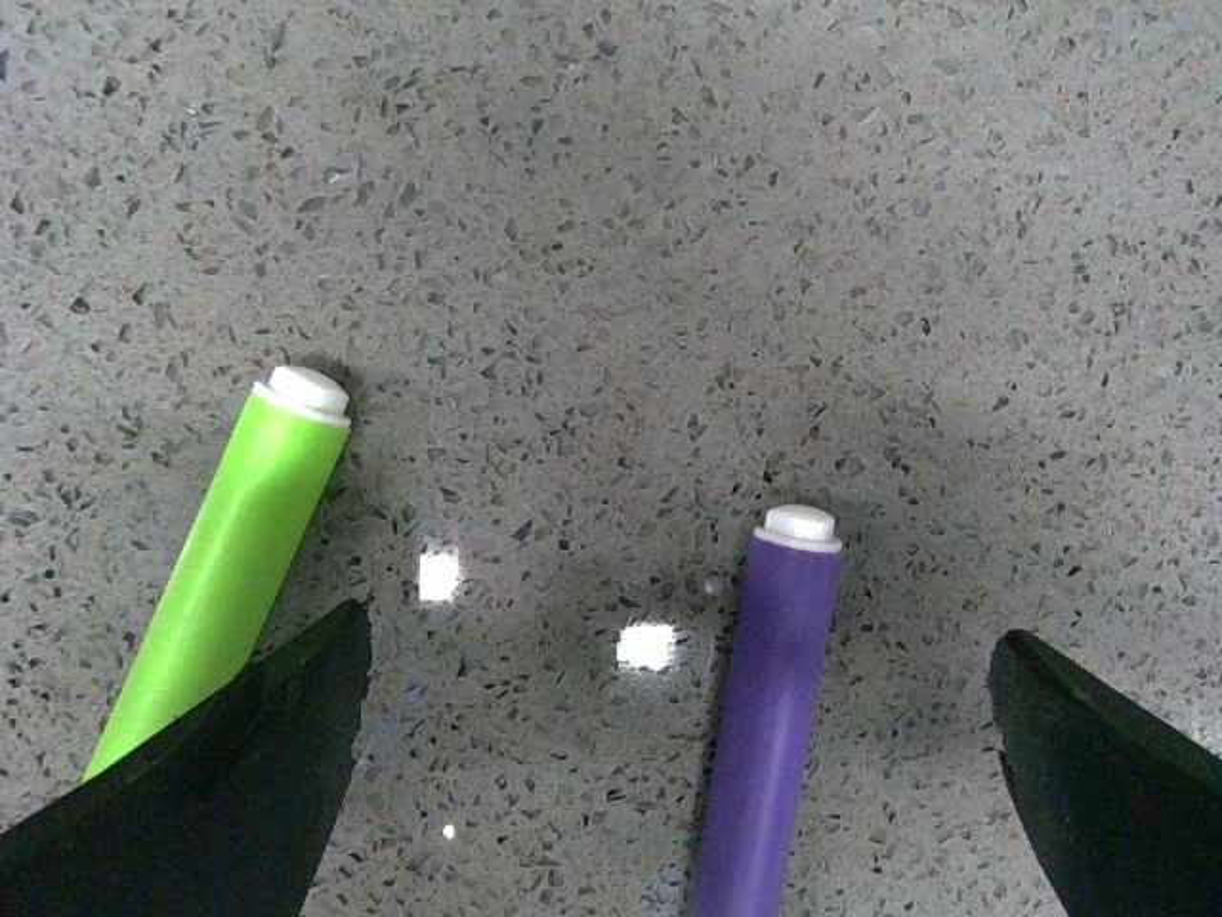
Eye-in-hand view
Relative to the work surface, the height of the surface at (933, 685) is 0.0 in.
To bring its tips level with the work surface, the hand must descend 1.1 in.
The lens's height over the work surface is 5.0 in.
